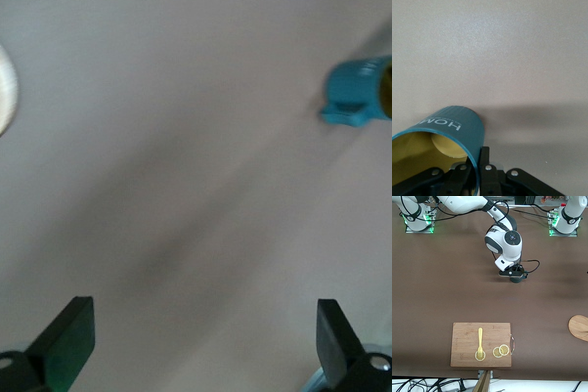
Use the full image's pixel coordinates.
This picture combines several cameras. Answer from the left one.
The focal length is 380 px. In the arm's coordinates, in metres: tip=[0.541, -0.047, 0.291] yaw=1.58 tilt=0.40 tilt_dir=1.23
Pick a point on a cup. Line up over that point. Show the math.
Cup: pixel (359, 92)
Spot straight below the gripper: (126, 166)
Error right in the image ~ 0.269 m
Error up in the image ~ 0.076 m
Image right, in the arm's axes = (cos(yaw), sin(yaw)) = (cos(1.58), sin(1.58)) = (-0.009, 1.000)
Image up, in the arm's axes = (-sin(yaw), cos(yaw)) = (-1.000, -0.009)
Move = error right * image right + error up * image up = 0.269 * (-0.009, 1.000) + 0.076 * (-1.000, -0.009) = (-0.078, 0.268) m
Goal = tip + move = (0.541, -0.047) + (-0.078, 0.268) = (0.463, 0.221) m
Distance to move = sqrt((-0.078)**2 + 0.268**2) = 0.279 m
Lined up to begin with (within 0.02 m)? 0.279 >= 0.02, so no
